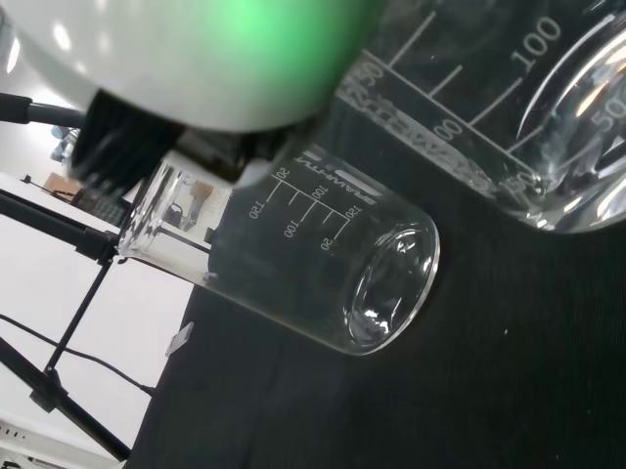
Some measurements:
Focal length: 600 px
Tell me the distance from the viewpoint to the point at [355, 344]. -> 0.225 m
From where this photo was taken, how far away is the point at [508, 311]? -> 0.165 m
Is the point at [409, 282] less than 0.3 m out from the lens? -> Yes
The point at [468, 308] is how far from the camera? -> 0.181 m
